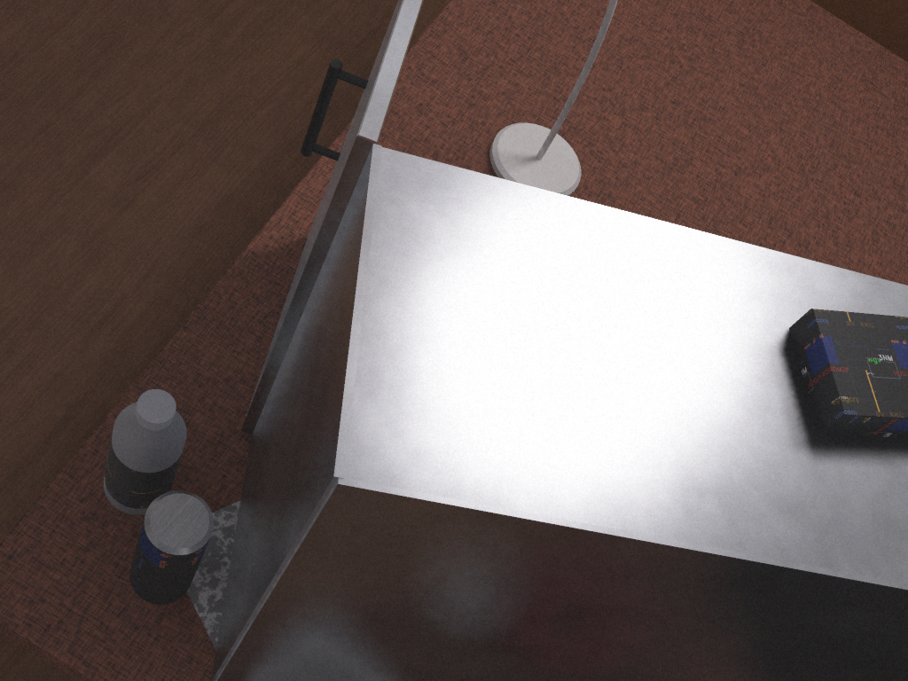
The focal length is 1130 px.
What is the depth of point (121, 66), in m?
2.26
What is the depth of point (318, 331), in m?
0.78
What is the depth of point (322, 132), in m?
2.34
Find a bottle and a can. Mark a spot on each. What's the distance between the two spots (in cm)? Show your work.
Bottle: pixel (144, 452), depth ~ 90.8 cm
Can: pixel (170, 546), depth ~ 86.4 cm
Gap in the image plane ~ 7.5 cm
Depth gap = 90.8 - 86.4 = 4.4 cm
Distance = sqrt(gap in the image plane**2 + depth gap**2) = sqrt(7.5**2 + 4.4**2) = 8.7 cm
